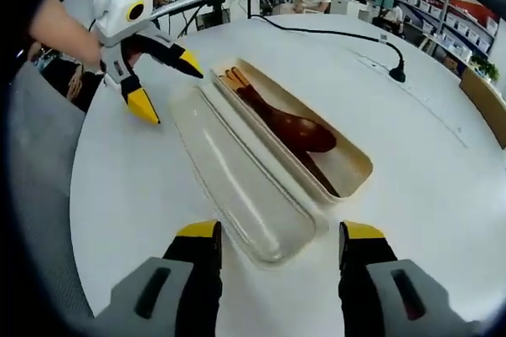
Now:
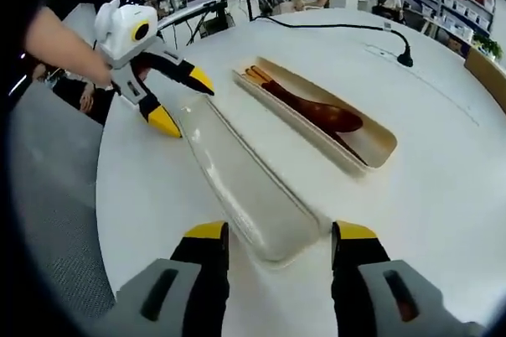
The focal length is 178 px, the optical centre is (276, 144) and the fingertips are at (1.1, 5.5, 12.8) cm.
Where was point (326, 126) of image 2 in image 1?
[294, 143]
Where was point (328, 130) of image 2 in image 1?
[295, 148]
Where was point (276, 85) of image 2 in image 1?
[252, 91]
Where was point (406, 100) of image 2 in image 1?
[392, 117]
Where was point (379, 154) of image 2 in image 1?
[353, 178]
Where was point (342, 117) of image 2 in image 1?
[313, 134]
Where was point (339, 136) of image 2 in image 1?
[309, 155]
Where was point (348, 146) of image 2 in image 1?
[317, 167]
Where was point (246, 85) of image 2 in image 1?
[222, 88]
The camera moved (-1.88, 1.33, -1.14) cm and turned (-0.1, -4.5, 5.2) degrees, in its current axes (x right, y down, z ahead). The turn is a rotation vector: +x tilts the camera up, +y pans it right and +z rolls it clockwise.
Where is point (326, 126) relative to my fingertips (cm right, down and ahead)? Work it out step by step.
Same point in image 1: (294, 143)
Lens distortion: too large to triangulate
Estimated depth: about 16.2 cm
Right of the camera: about 4.7 cm
Down from the camera: about -1.7 cm
Offset = (right, down, depth) - fingertips = (4.7, -1.7, 16.2) - (1.1, 5.5, 12.8) = (3.6, -7.2, 3.4) cm
If I closed now, would that point be between the fingertips? no
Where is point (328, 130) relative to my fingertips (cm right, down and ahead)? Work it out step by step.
Same point in image 1: (295, 148)
Lens distortion: too large to triangulate
Estimated depth: about 16.1 cm
Right of the camera: about 4.9 cm
Down from the camera: about -1.3 cm
Offset = (right, down, depth) - fingertips = (4.9, -1.3, 16.1) - (1.1, 5.5, 12.8) = (3.8, -6.8, 3.3) cm
If I closed now, would that point be between the fingertips? no
